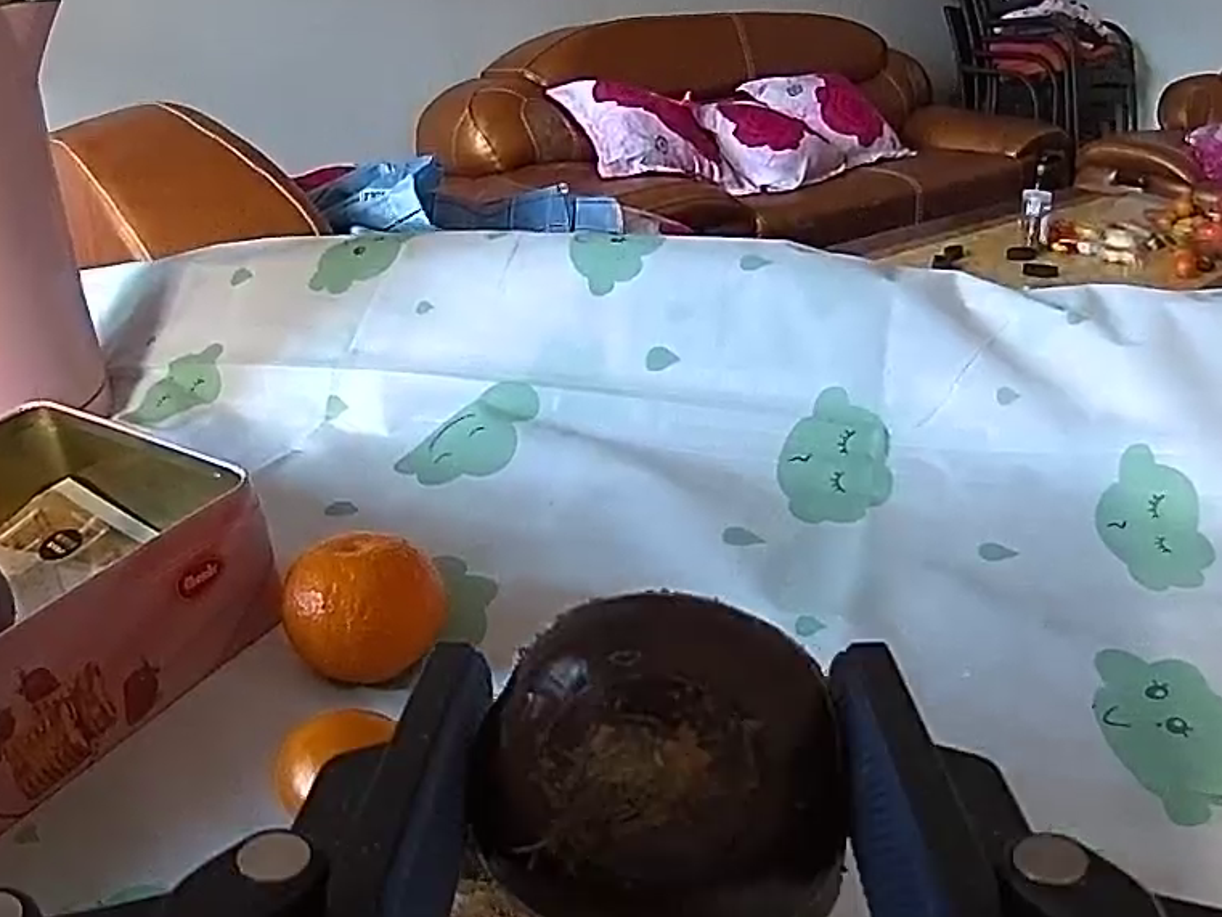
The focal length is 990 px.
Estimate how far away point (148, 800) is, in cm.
21.7
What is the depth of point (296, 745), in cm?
20.0
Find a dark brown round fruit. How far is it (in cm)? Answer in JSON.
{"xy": [654, 762], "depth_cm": 9.8}
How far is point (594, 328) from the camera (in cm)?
42.2
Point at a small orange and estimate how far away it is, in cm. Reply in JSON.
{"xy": [360, 595], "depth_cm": 25.4}
